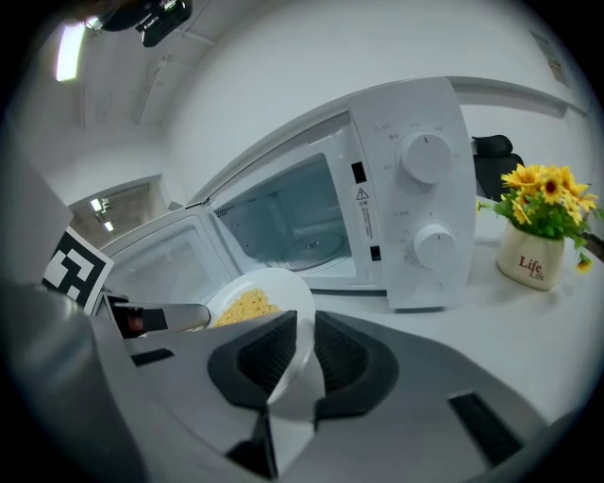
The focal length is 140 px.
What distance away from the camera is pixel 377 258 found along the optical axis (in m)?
0.183

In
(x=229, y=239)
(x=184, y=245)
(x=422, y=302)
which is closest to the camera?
(x=422, y=302)

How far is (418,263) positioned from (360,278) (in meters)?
0.096

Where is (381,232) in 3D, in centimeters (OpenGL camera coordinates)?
(8.0, 0.9, -13.8)

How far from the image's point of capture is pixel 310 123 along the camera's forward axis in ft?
0.457

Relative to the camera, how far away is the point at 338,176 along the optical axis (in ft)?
0.531

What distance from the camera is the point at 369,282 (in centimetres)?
20.5

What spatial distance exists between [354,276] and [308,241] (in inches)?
9.11

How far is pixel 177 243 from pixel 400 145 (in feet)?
1.301

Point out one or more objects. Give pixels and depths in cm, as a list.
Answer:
- control panel (420, 203): 10.5 cm

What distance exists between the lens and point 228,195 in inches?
10.07

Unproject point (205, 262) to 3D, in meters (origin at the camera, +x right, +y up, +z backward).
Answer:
(-0.233, -0.052, -0.292)

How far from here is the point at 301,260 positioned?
1.088ft

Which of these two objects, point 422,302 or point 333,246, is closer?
point 422,302

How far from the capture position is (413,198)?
0.107 metres

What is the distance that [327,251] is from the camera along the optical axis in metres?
0.332

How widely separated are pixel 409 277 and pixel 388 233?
61 mm

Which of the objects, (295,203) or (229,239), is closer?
(229,239)
